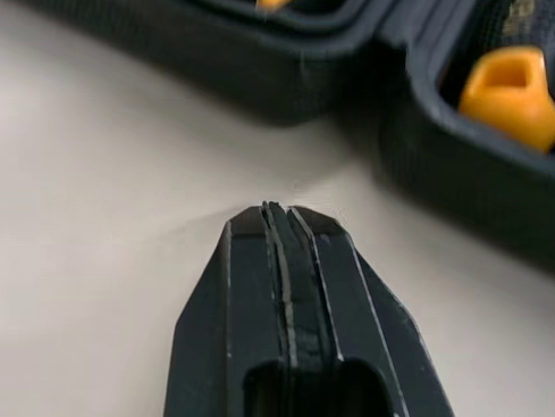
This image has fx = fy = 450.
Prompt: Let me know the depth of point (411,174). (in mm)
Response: 106

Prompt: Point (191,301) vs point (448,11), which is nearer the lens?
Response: point (191,301)

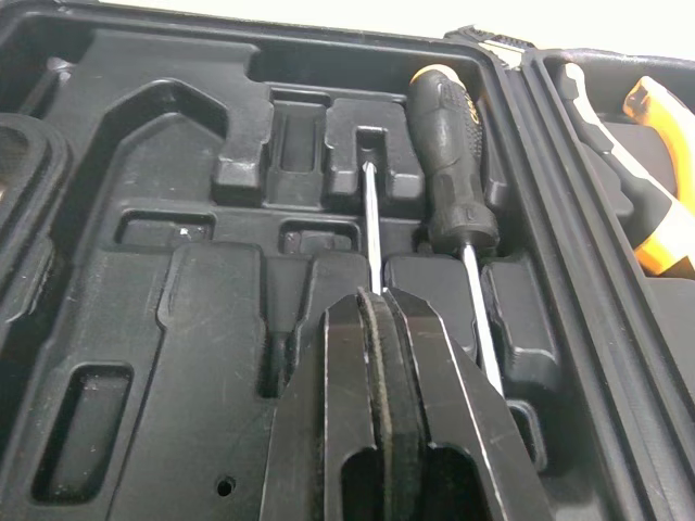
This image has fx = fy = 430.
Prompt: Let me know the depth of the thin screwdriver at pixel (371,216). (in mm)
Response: 128

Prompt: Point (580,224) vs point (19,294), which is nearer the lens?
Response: point (19,294)

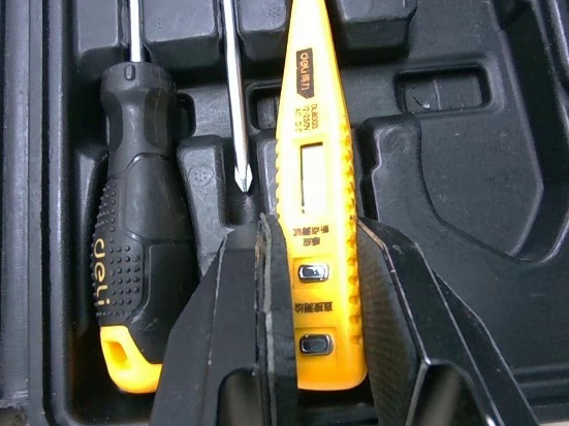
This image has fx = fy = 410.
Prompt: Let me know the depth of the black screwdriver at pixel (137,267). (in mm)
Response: 95

